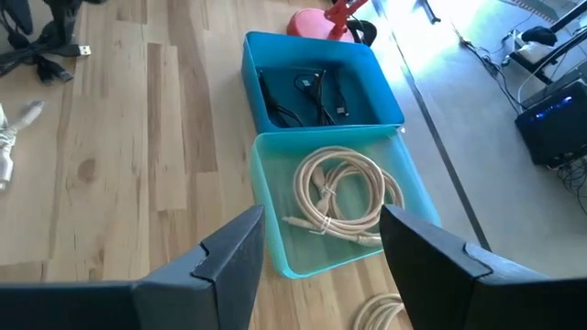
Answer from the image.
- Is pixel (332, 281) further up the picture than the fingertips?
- No.
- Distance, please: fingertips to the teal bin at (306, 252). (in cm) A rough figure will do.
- About 32 cm from the teal bin at (306, 252).
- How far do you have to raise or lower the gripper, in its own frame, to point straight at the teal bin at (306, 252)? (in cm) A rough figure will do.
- It's 20 cm down.
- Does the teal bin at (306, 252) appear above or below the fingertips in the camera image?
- The teal bin at (306, 252) appears below the fingertips in the camera image.
